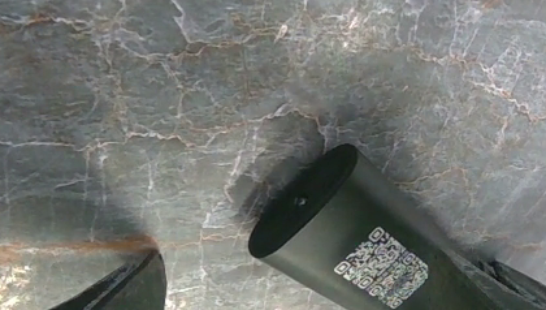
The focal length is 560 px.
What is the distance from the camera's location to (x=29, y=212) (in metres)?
0.128

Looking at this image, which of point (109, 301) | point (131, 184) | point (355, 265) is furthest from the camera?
point (355, 265)

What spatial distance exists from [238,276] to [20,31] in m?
0.091

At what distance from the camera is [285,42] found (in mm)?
131

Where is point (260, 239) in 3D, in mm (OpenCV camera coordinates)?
(-3, 23, 154)

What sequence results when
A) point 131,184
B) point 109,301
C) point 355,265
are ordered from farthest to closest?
point 355,265
point 131,184
point 109,301

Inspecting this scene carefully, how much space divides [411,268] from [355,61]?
0.071 meters

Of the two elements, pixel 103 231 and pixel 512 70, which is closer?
pixel 103 231

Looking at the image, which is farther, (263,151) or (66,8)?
(263,151)

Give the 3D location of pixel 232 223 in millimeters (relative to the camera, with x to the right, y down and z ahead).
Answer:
(-11, 19, 154)

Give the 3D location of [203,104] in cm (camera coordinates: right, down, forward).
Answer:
(-1.6, -1.1, 13.1)

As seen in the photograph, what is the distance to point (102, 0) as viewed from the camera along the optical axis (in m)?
0.110

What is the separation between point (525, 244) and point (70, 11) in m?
0.198

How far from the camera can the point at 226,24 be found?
0.123 meters

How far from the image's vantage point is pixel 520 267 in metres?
0.239

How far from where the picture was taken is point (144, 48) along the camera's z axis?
0.119 metres

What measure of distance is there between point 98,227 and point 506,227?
0.156m

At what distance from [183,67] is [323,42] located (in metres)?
0.034

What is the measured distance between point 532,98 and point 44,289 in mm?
155

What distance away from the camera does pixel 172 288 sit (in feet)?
0.519

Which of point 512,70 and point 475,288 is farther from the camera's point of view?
point 512,70

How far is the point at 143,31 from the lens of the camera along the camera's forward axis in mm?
117

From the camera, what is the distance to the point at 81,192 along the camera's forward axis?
0.130m
